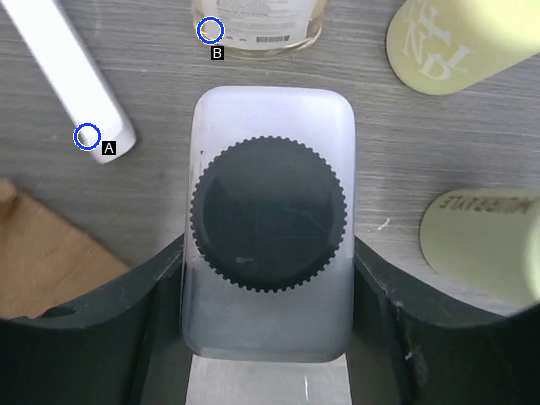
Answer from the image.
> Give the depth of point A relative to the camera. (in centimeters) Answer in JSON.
{"estimate_cm": 26.7}
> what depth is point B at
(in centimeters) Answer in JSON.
{"estimate_cm": 24.9}
